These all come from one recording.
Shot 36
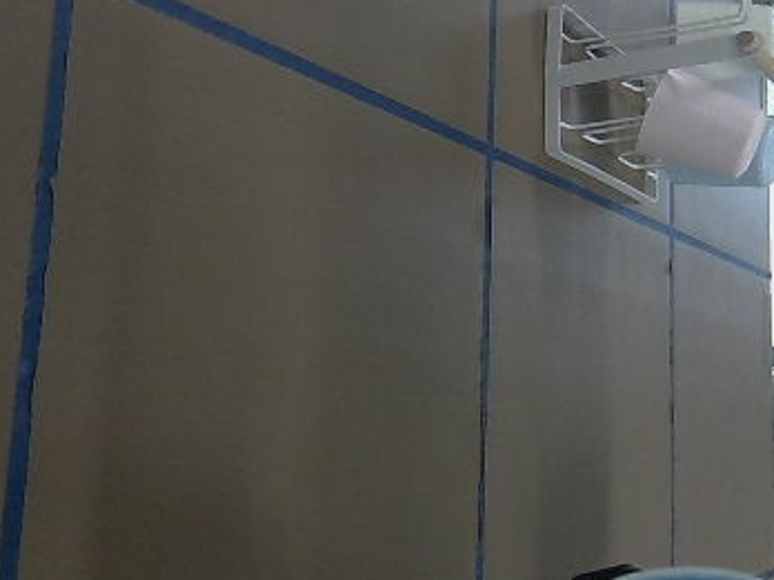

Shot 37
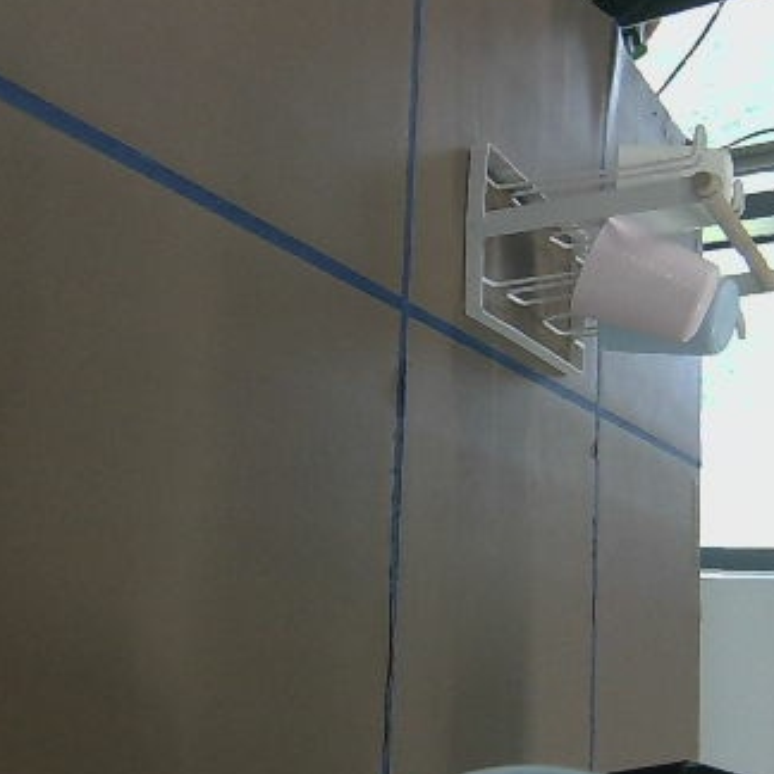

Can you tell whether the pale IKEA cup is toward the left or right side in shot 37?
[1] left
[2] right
[2] right
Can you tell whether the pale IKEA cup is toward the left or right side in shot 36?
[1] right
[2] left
[1] right
